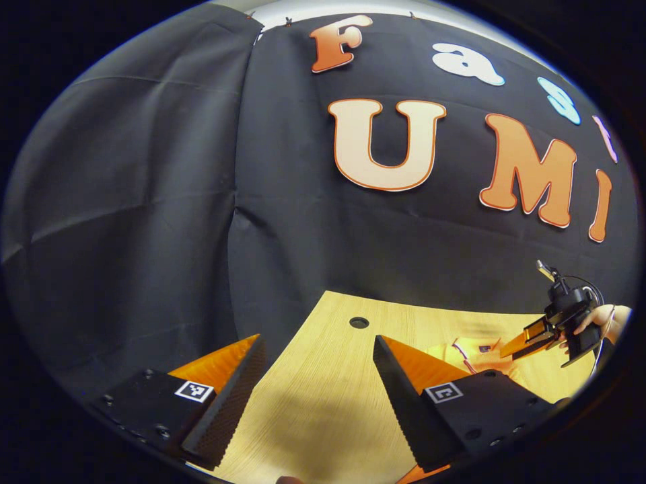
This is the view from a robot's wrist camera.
The range offset of the spot at pixel (223, 292) beyond the shirt seen at (461, 353) is 9 inches.
Looking at the spot at pixel (300, 407) and the spot at pixel (253, 205), what sits nearer the lens is the spot at pixel (300, 407).
The depth of the spot at pixel (243, 209) is 25 inches.
The spot at pixel (356, 257) is at a depth of 27 inches.
The estimated distance from the spot at pixel (223, 292) to the shirt seen at (461, 353) is 29 inches.
The 3D distance between the spot at pixel (356, 257) and the spot at pixel (253, 205) comes to 15 inches.
Measured from the camera, the spot at pixel (209, 115) is 18 inches away.
